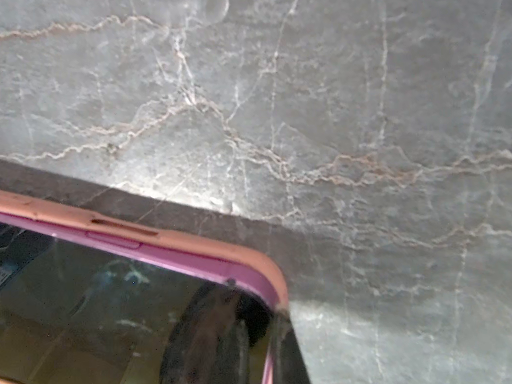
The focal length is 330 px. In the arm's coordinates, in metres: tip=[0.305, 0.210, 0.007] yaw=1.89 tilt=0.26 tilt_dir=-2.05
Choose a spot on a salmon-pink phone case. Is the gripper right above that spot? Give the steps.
Salmon-pink phone case: pixel (215, 261)
Spot straight below the gripper: (263, 299)
Offset right in the picture ~ -0.013 m
Offset up in the picture ~ 0.017 m
Picture right, in the arm's axes = (cos(yaw), sin(yaw)) = (cos(1.89), sin(1.89)) = (-0.314, 0.949)
Picture up, in the arm's axes = (-sin(yaw), cos(yaw)) = (-0.949, -0.314)
Move = offset right * picture right + offset up * picture up = -0.013 * (-0.314, 0.949) + 0.017 * (-0.949, -0.314) = (-0.012, -0.018) m
New position = tip + move = (0.305, 0.210) + (-0.012, -0.018) = (0.293, 0.192) m
Length of the move = sqrt((-0.012)**2 + (-0.018)**2) = 0.022 m
Lined up (within 0.02 m)? 0.022 >= 0.02, so no
